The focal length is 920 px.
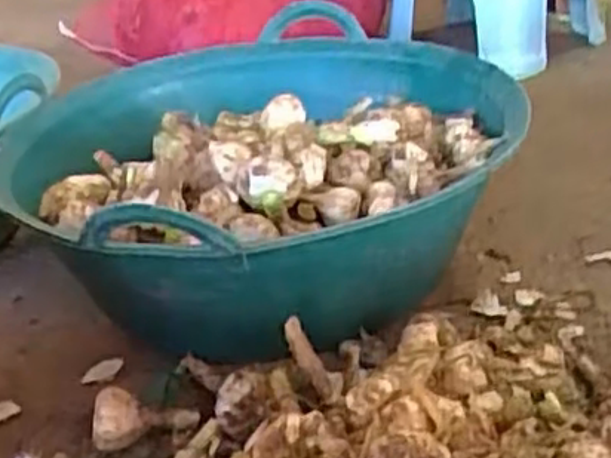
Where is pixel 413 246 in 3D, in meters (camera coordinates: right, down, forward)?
(0.096, 0.016, 0.818)

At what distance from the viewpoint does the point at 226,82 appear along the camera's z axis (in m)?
1.197

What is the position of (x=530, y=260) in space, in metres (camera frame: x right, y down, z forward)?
(0.252, 0.035, 1.033)

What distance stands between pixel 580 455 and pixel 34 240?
85.0 centimetres

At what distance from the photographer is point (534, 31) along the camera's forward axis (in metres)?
1.620

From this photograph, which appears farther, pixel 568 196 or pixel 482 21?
pixel 482 21

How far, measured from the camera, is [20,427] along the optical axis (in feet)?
2.799

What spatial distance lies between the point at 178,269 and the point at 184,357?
5.02 inches

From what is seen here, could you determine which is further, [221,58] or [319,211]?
[221,58]

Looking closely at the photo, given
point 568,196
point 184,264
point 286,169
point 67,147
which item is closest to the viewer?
point 184,264

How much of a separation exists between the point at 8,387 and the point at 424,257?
433 millimetres

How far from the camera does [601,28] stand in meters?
1.693

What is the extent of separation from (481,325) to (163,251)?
0.345 meters

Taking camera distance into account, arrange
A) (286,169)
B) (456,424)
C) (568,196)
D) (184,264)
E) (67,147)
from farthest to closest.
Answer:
(568,196), (67,147), (286,169), (184,264), (456,424)

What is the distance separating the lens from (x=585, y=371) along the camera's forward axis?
0.820 m

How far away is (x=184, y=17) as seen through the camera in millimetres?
1432

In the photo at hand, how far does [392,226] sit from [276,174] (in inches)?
5.32

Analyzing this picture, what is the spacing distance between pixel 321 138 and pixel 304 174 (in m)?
0.074

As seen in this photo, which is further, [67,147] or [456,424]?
[67,147]

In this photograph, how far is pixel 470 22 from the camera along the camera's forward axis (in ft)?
5.742

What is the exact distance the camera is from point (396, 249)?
807 millimetres

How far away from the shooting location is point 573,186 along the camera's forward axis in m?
1.161

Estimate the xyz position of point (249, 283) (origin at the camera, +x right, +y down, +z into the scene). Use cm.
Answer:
(-4.8, 4.7, 78.7)
